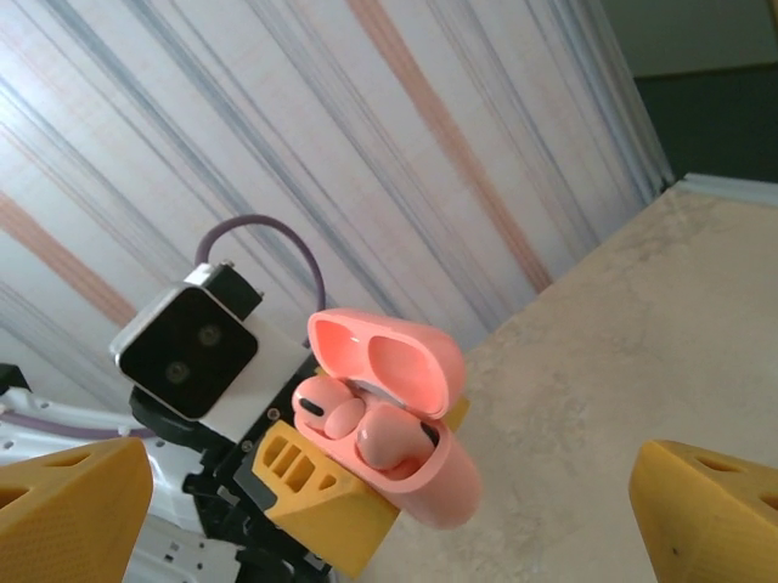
Determine where the small pink earbud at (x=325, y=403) lies with respect to the gripper's fingertips, reporting x, y, z in cm with camera axes x right, y down, z forward.
-1.8, -0.1, 4.2
State the position of the lid relative to the fingertips of the gripper as x, y, z values in cm, with the camera axes being x right, y down, z forward.
0.4, -1.7, 2.7
